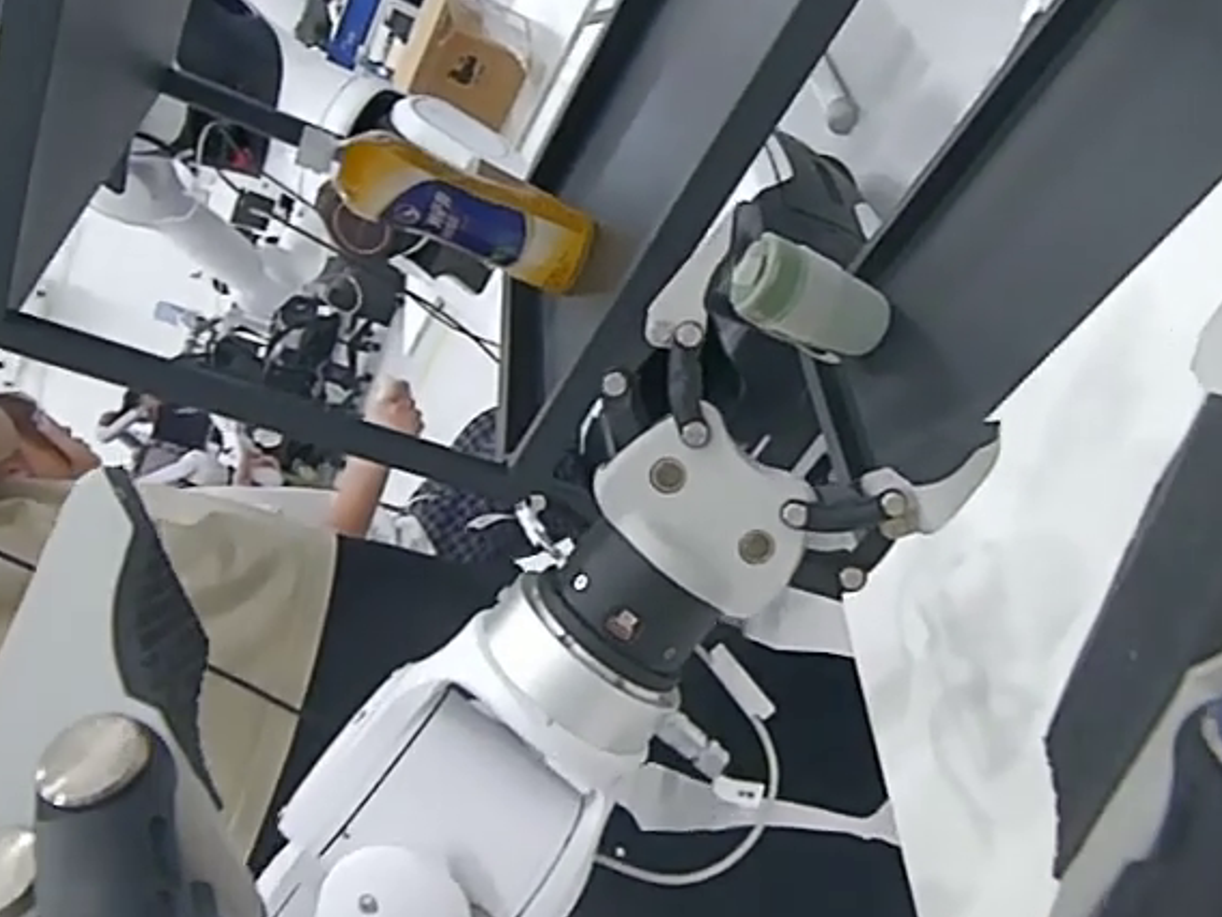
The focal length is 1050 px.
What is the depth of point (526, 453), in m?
0.65
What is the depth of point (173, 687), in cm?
10.2
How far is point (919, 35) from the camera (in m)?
1.73
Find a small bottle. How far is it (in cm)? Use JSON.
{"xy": [386, 179], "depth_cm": 68.9}
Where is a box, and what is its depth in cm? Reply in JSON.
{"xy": [452, 61], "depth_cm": 160.8}
